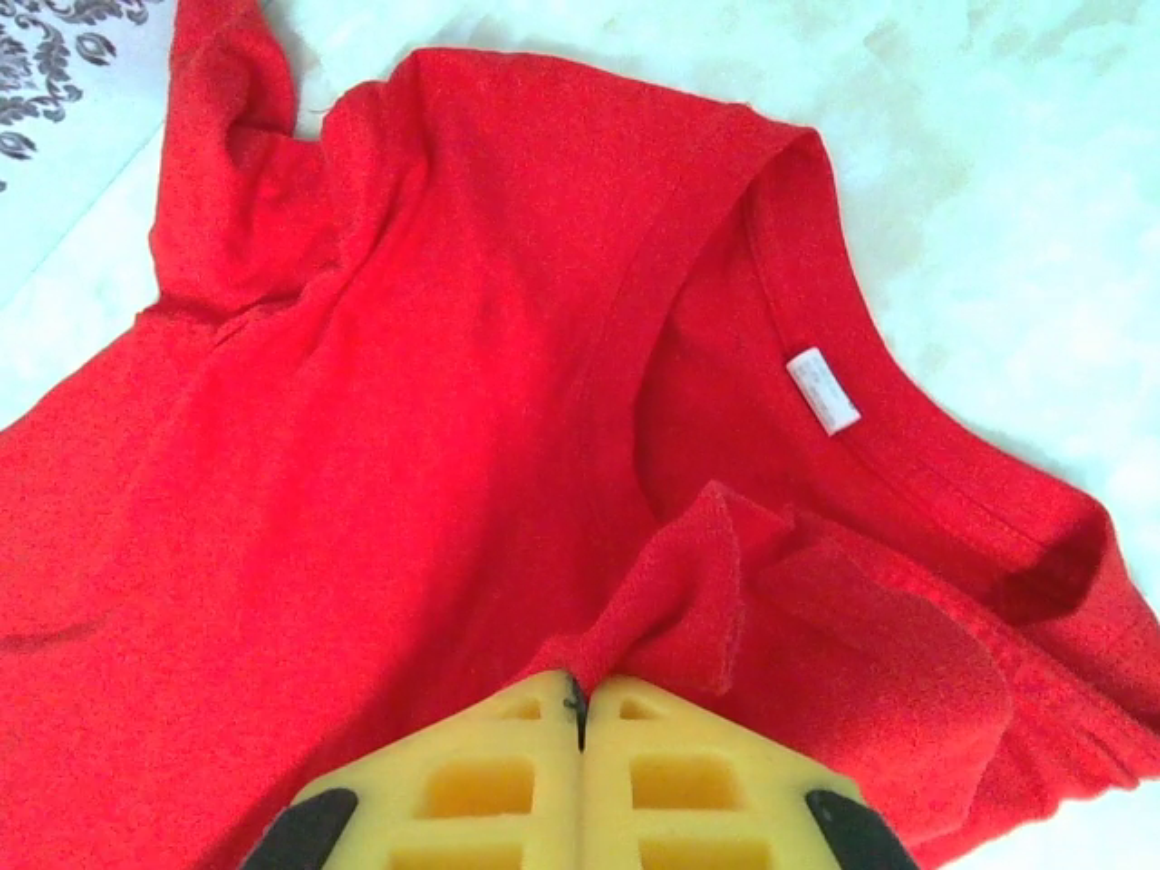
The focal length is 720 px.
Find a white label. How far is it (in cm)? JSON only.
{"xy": [827, 394], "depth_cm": 21.2}
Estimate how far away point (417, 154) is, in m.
0.27
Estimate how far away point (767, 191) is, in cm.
22.7
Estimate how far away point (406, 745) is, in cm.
7.2
